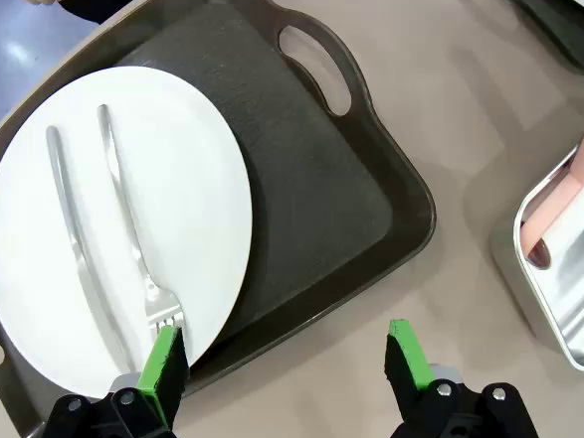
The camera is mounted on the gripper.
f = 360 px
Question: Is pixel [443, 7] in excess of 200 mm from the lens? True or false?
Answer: True

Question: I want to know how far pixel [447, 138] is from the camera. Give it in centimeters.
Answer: The depth is 24.4 cm.

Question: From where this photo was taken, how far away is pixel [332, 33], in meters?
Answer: 0.256 m from the camera.

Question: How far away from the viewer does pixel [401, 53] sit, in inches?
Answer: 10.1 in.

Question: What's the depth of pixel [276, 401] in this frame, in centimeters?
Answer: Its depth is about 22.8 cm.

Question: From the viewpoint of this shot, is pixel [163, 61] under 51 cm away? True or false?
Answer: True

